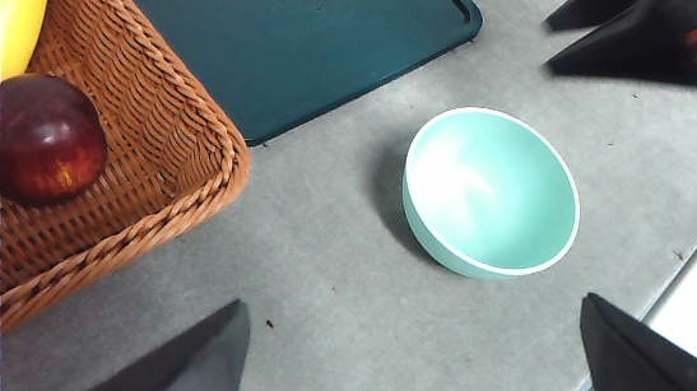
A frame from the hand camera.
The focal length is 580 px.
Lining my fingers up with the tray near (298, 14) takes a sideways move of 9.5 cm to the left.
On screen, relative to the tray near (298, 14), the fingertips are lower.
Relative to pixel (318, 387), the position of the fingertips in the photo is higher.
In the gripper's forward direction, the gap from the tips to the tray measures 36.9 cm.
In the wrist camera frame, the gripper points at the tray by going up.
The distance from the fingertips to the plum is 24.4 cm.
